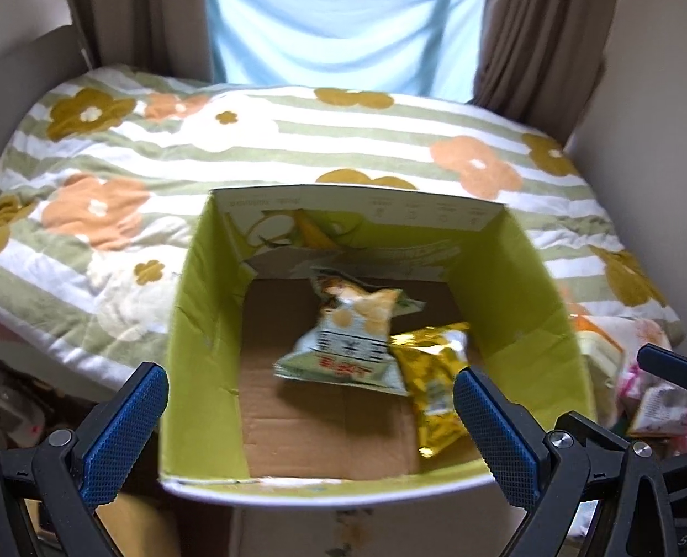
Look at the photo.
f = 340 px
Q: Estimate the camera's range to the gold snack bag at pixel column 439, row 385. Report lengths in cm.
A: 30.0
Q: Estimate the camera's range to the pale green snack bag at pixel column 345, row 341. Report lengths in cm.
A: 29.2
Q: State how much farther from the camera the spot at column 134, row 312 is than the cardboard box at pixel column 202, row 347. Report lengths in cm.
A: 28.3
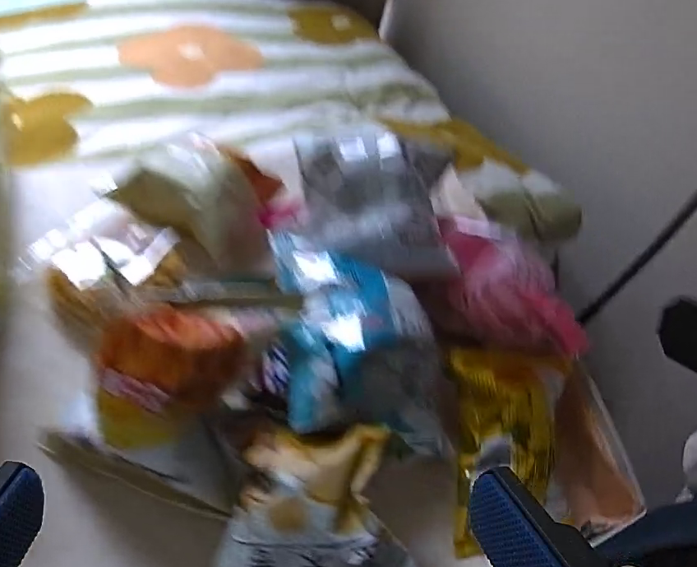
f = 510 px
Q: Estimate the camera's range to the spot at column 6, row 253. Report lengths in cm.
A: 32.0
Q: Estimate the camera's range to the spot at column 57, row 560. Report lengths in cm.
A: 20.5
Q: State how much farther from the camera the spot at column 30, row 18 is than the spot at column 214, row 458. Report lengths in cm.
A: 71.9
